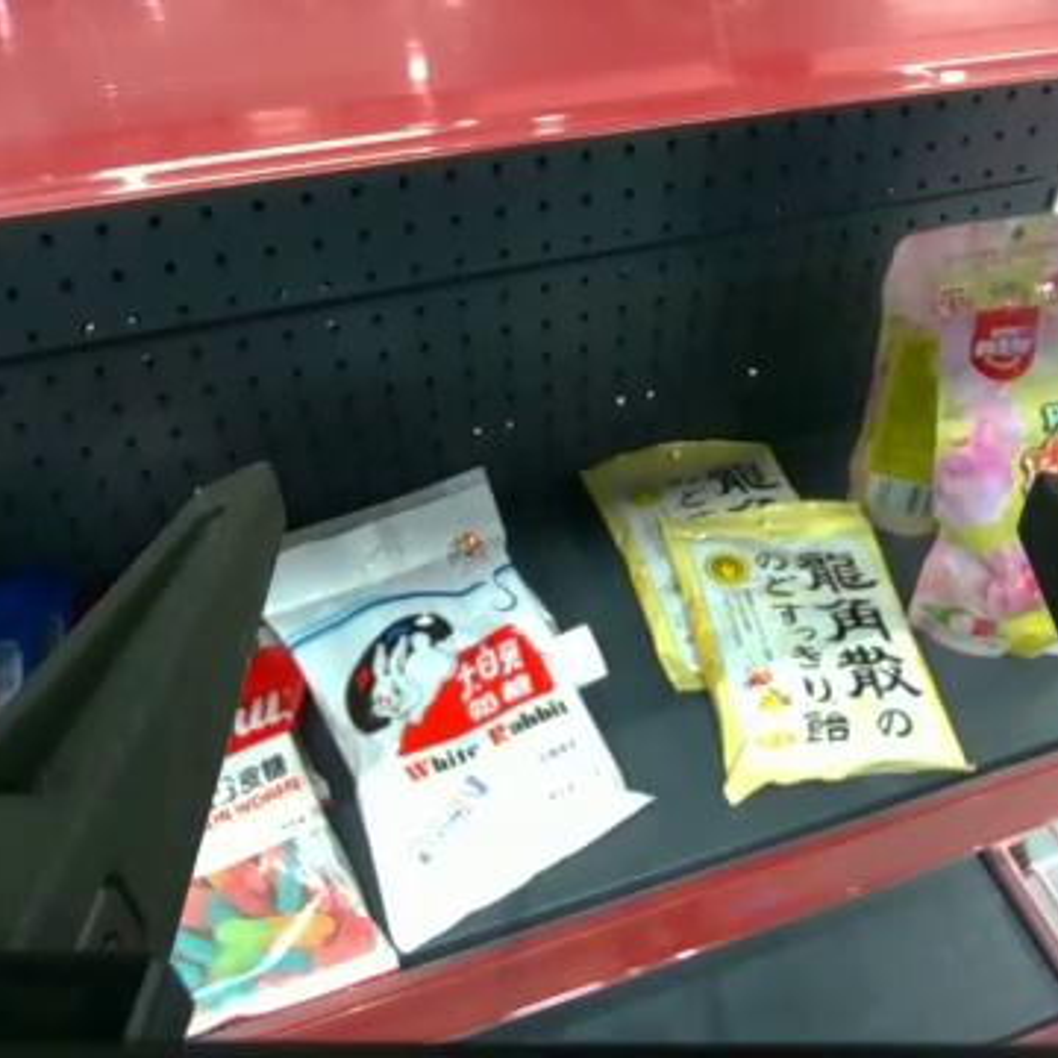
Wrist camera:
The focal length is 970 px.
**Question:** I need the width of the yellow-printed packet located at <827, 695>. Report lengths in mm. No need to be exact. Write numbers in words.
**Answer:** one hundred twenty-five millimetres

